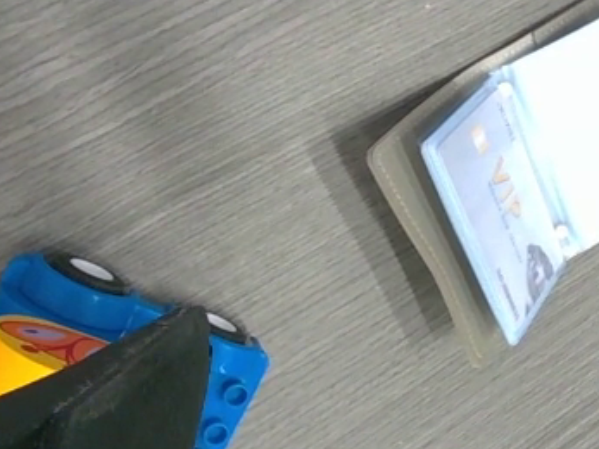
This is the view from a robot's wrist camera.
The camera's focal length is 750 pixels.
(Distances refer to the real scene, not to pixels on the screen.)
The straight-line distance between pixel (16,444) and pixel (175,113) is 201 mm.
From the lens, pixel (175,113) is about 274 mm away.
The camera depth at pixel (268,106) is 283 mm.
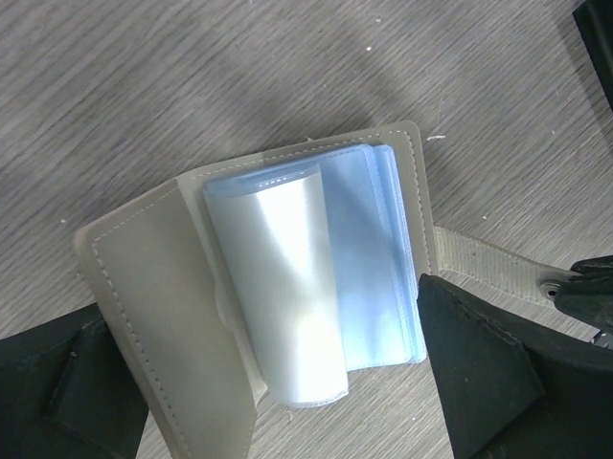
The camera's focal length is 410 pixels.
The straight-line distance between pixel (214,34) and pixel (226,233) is 74 mm.
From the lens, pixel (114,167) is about 151 mm away.
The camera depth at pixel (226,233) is 151 mm.
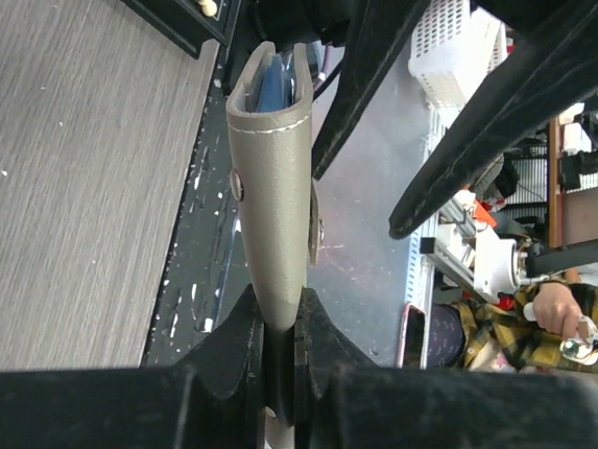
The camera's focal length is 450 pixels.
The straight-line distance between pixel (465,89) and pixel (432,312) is 429 mm.
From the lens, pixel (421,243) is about 790 mm away.
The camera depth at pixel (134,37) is 339 mm.
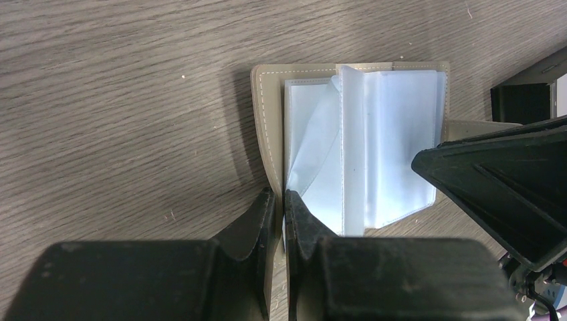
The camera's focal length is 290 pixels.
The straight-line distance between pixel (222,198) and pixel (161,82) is 60 mm.
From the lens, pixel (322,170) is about 161 mm away.
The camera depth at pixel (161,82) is 123 mm.
